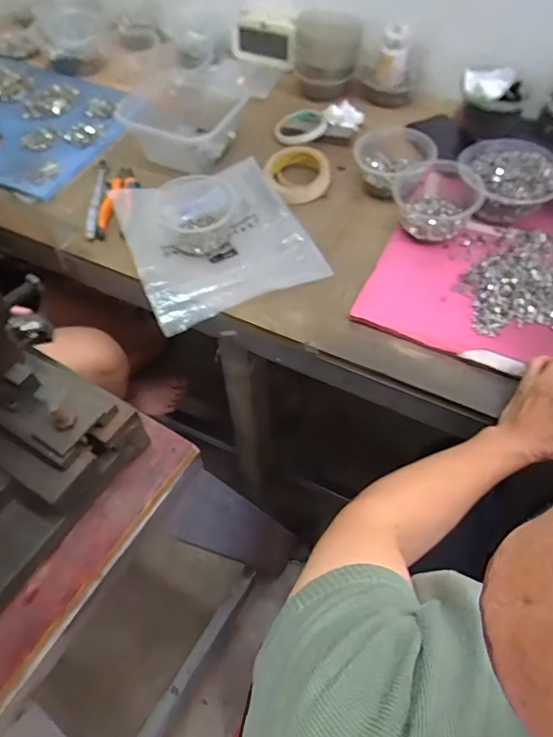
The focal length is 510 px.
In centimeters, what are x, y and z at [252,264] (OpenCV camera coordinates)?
(-3.3, -14.2, 69.8)

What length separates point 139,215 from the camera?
73.8 cm

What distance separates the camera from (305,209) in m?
0.762

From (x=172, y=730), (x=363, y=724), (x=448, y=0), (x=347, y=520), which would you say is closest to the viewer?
(x=363, y=724)

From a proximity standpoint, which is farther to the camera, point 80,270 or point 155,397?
point 155,397

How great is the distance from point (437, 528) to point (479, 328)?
28.9cm

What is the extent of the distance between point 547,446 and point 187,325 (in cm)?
41.9

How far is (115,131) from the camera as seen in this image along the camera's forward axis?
84.3 cm

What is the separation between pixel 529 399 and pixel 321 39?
2.475ft

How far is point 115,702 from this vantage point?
99.3cm

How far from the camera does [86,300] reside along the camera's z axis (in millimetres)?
1101

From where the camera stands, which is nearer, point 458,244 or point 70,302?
point 458,244

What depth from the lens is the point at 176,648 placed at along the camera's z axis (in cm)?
108.7

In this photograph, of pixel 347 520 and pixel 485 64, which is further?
pixel 485 64

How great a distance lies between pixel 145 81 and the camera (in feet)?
2.995

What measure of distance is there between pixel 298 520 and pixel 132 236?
2.563 ft

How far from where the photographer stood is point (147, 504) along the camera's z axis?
0.569 meters

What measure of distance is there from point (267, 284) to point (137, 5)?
94.4 cm

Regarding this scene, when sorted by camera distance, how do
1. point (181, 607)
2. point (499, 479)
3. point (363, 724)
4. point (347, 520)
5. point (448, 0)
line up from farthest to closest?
point (181, 607)
point (448, 0)
point (499, 479)
point (347, 520)
point (363, 724)

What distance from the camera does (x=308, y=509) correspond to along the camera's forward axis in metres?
1.197

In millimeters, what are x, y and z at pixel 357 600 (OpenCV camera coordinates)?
(40, 115, 250)

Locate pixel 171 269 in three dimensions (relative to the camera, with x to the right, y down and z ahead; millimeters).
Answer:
(-145, -137, 699)

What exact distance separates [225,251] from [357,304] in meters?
0.208
